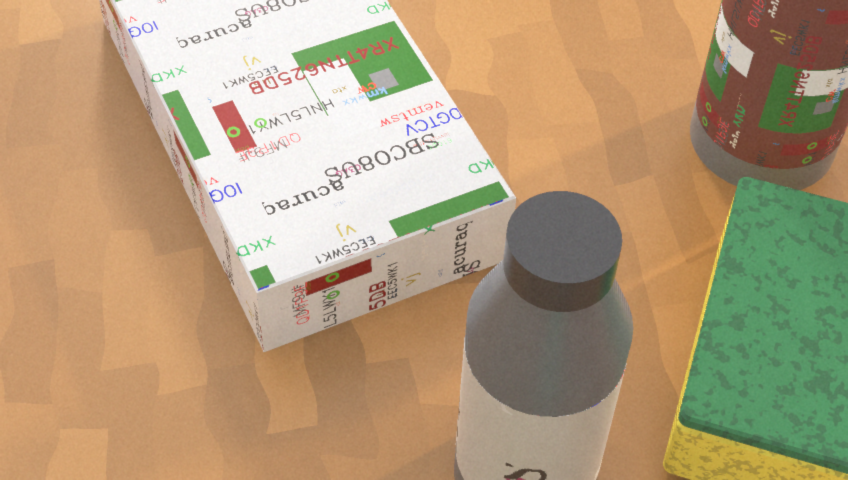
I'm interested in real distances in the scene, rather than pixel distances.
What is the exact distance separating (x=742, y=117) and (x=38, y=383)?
0.266 m

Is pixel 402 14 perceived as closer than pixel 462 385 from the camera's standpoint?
No

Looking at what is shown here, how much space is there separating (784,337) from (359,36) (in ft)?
0.634

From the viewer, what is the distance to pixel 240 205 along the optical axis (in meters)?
0.493

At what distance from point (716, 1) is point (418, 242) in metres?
0.202

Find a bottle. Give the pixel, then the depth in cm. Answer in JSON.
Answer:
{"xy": [545, 346], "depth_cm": 38.3}

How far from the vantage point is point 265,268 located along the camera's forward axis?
18.81 inches

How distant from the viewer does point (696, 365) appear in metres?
0.459

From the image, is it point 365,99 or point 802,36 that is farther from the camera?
point 365,99

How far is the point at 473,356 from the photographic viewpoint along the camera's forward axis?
40.3cm

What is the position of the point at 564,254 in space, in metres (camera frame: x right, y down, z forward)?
(0.036, 0.004, 0.370)

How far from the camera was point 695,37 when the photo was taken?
0.600m

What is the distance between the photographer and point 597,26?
603mm

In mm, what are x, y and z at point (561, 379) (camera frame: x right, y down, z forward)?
(37, 38, 389)

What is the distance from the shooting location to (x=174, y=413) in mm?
487

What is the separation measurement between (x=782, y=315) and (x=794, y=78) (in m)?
0.087

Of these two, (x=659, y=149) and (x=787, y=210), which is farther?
(x=659, y=149)

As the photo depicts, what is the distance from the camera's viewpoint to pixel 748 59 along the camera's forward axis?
505 mm
